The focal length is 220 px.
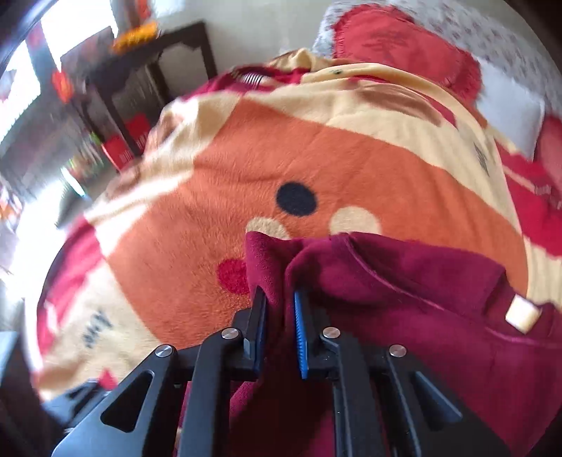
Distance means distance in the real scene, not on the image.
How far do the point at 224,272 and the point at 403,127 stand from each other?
205mm

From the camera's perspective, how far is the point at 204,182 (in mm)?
192

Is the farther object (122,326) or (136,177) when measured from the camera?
(136,177)

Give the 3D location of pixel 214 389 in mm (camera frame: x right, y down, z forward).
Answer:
(-20, 45, 49)

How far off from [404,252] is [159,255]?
7.33 inches

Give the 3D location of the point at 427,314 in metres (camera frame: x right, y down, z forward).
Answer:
(0.089, 0.048, 0.104)

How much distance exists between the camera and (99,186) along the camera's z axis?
48.13 inches

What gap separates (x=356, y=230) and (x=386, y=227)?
0.070 feet

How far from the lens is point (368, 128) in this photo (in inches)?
6.68

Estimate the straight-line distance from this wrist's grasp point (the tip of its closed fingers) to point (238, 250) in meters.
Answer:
0.05

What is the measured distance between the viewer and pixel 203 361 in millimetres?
60

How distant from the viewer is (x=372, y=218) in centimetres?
14.0

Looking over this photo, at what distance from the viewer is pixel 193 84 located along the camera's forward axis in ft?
4.49

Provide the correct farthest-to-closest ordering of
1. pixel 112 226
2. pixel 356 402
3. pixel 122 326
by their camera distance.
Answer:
pixel 112 226 > pixel 122 326 > pixel 356 402

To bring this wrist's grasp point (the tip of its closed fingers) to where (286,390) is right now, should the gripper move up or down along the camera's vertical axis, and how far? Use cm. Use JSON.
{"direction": "down", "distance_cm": 4.7}

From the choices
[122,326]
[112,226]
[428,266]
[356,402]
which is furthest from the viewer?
[112,226]

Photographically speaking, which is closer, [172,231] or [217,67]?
[172,231]

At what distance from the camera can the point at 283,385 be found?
95mm

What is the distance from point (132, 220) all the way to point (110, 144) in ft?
4.17

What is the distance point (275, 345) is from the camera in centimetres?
9.5

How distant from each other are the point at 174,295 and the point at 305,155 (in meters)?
0.16

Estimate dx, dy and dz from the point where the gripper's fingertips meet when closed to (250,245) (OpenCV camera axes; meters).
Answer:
(-0.020, -0.031, 0.003)

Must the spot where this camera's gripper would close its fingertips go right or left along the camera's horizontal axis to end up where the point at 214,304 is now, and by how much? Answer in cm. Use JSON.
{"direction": "left", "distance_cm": 5.1}

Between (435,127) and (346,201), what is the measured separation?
0.14 metres

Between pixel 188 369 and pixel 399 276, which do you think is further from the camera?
pixel 399 276

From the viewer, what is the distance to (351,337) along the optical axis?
0.235 ft

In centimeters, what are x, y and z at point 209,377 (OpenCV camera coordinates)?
(-2.2, 4.3, 5.4)
